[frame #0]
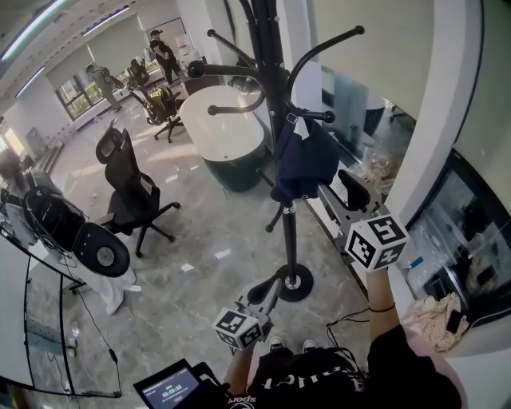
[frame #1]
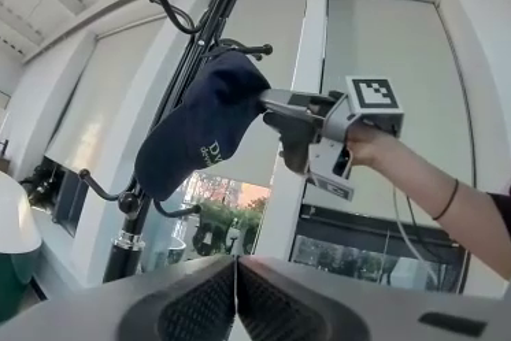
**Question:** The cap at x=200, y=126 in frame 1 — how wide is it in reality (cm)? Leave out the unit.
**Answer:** 10.7

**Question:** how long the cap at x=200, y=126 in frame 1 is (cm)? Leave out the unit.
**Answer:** 25.3

